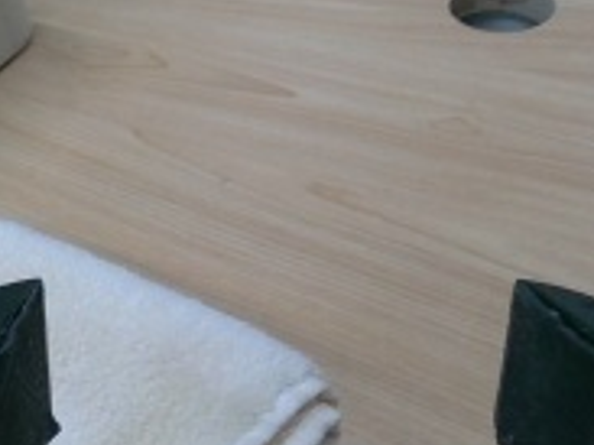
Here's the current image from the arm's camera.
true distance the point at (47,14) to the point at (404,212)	9.9 inches
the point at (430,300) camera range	9.5 inches
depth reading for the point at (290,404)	6.3 inches
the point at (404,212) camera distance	10.7 inches
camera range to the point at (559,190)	10.8 inches
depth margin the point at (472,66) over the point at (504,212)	2.6 inches
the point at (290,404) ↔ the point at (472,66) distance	8.7 inches
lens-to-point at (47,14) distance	15.8 inches
